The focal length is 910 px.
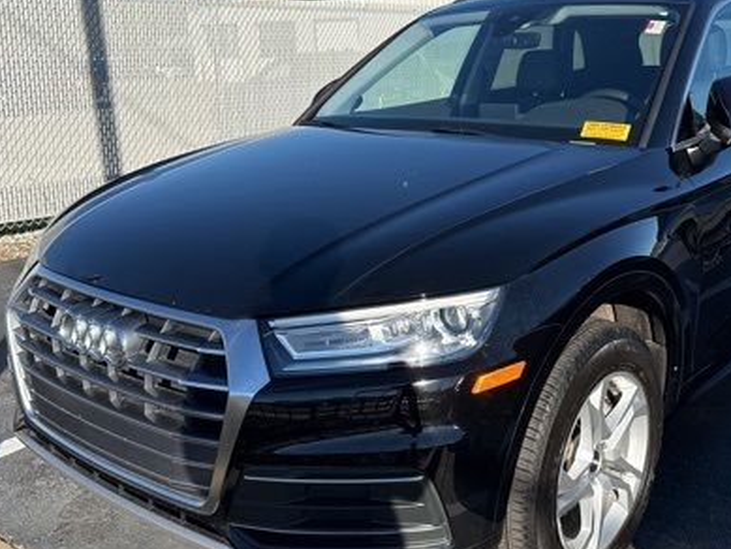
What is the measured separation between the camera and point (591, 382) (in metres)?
2.44

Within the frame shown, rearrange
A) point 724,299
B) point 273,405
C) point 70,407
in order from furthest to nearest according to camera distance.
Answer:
point 724,299 → point 70,407 → point 273,405

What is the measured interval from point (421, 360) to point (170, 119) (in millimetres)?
7266

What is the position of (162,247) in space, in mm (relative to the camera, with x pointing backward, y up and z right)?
(-2563, 77, -565)

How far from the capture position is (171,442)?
91.1 inches

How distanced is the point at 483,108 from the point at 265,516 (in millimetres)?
1971

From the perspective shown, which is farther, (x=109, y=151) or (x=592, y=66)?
(x=109, y=151)

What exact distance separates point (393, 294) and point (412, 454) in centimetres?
38

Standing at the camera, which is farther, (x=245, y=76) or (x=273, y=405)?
(x=245, y=76)

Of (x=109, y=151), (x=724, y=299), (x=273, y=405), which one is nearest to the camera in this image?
(x=273, y=405)

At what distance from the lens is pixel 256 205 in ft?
9.09

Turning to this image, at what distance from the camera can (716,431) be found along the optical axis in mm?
3739

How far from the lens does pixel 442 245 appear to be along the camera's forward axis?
233 cm

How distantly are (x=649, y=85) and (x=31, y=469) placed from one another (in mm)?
2806

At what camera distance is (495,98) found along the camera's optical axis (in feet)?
11.8

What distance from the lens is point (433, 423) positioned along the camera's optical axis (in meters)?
2.14

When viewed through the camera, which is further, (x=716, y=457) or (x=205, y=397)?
(x=716, y=457)

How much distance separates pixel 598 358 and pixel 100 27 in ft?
22.7

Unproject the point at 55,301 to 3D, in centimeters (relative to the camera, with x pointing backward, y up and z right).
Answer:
(-263, -8, -88)

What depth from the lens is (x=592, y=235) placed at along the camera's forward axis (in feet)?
8.21

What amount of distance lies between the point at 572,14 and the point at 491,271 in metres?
1.88

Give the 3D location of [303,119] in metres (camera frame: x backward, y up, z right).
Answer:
(-4.10, 0.70, -0.28)

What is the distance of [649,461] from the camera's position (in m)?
2.82
